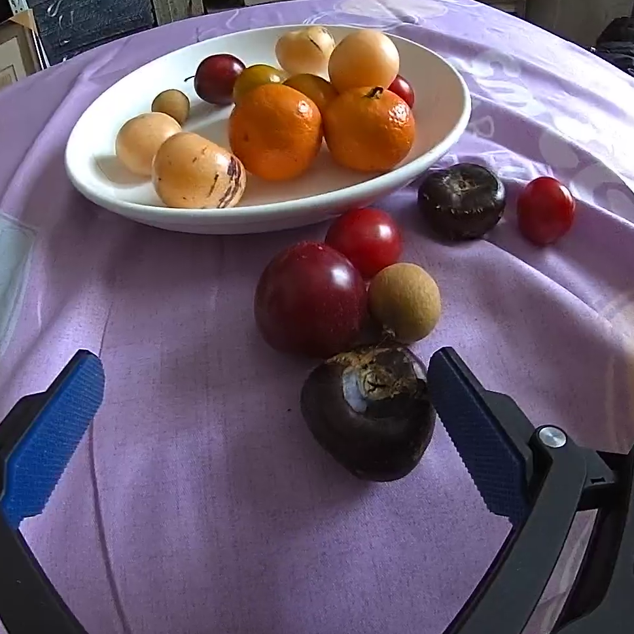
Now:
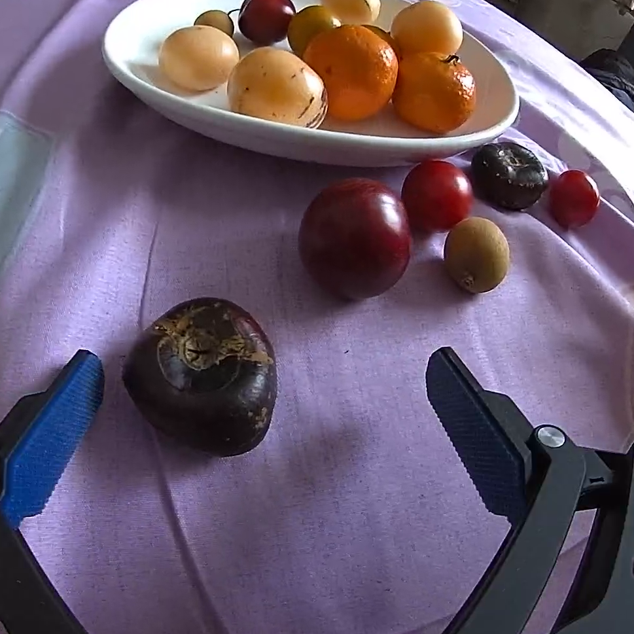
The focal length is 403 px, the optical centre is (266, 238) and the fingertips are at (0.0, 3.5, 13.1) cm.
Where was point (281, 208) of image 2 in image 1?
[215, 279]
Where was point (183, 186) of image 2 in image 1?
[134, 269]
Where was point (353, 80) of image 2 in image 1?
[268, 143]
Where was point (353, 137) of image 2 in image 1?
[261, 208]
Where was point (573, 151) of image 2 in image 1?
[557, 149]
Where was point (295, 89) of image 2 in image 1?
[198, 171]
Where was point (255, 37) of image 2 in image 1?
[217, 102]
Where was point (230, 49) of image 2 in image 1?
[172, 130]
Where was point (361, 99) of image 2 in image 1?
[279, 160]
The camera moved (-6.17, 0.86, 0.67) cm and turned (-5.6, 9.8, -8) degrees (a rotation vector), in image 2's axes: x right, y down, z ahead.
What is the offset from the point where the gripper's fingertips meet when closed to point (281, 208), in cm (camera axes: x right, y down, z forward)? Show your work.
In image 1: (215, 279)
Lens distortion: small
Corrected for the turn = (215, 279) rotated by (5.6, -9.8, 8) degrees = (141, 228)
Parallax in x = 141 - 281 = -140 px
Pixels from centre = 141 - 266 = -125 px
Depth = (focal length · move right - pixels from centre · move ahead) / parallax = (403 · (-6.17) - (-125) · 0.67) / (-140) = (-2486.51 - (-83.75)) / (-140) = -2402.76 / (-140) = 17.2 cm
Right of the camera = (x - centre x) · depth / focal length = (281 - 266) · 17.2 / 403 = 0.6 cm
Down from the camera = (y - centre y) · depth / focal length = (208 - 238) · 17.2 / 403 = -1.3 cm
From the fingertips = (right, down, depth) - fingertips = (0.6, -1.3, 17.2) - (0.0, 3.5, 13.1) = (0.6, -4.8, 4.1) cm
Between the fingers? no
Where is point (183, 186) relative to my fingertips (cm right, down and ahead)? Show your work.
In image 1: (134, 269)
Lens distortion: small
Corrected for the turn = (134, 269) rotated by (5.6, -9.8, 8) degrees = (52, 205)
Parallax in x = 52 - 183 = -131 px
Pixels from centre = 52 - 266 = -214 px
Depth = (focal length · move right - pixels from centre · move ahead) / parallax = (403 · (-6.17) - (-214) · 0.67) / (-131) = (-2486.51 - (-143.38)) / (-131) = -2343.13 / (-131) = 17.9 cm
Right of the camera = (x - centre x) · depth / focal length = (183 - 266) · 17.9 / 403 = -3.7 cm
Down from the camera = (y - centre y) · depth / focal length = (186 - 238) · 17.9 / 403 = -2.3 cm
From the fingertips = (right, down, depth) - fingertips = (-3.7, -2.3, 17.9) - (0.0, 3.5, 13.1) = (-3.7, -5.8, 4.8) cm
Between the fingers? no
